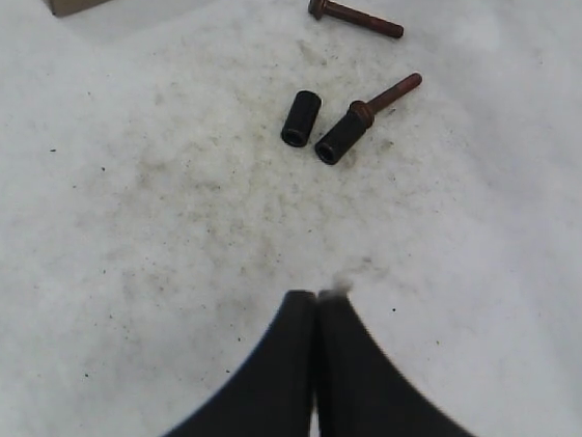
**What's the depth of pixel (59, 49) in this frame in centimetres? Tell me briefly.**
30.8cm or so.

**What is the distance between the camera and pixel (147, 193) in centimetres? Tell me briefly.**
Approximately 29.1cm.

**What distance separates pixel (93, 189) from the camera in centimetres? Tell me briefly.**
28.4cm from the camera.

